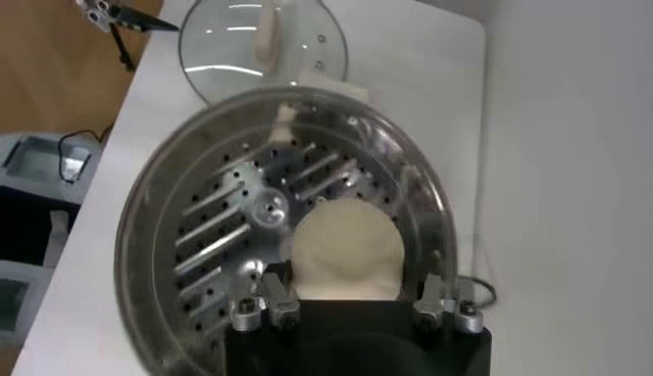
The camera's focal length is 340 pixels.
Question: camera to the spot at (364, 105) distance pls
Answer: 33.6 cm

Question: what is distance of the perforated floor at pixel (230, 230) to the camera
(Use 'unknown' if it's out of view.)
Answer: 34.8 cm

